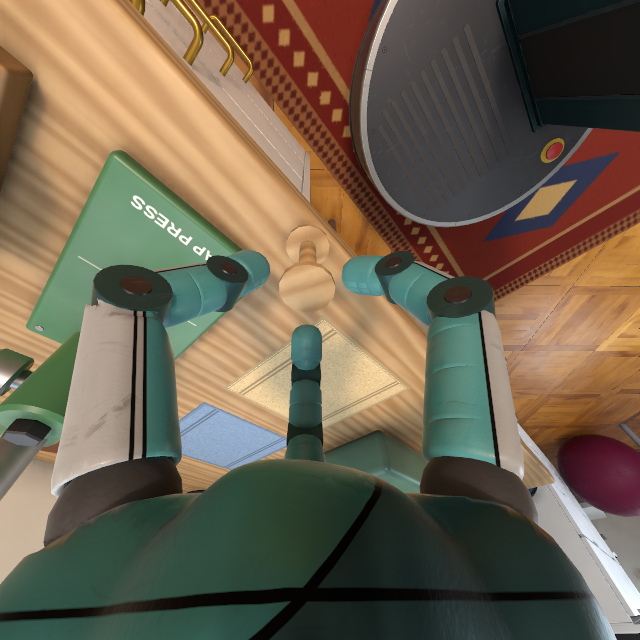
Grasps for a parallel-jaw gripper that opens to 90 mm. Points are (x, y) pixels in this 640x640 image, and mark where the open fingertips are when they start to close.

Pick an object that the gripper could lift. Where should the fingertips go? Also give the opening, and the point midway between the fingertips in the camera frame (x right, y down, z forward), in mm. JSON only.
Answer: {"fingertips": [[265, 262], [346, 265]], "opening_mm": 53, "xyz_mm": [-9, -37, 166]}

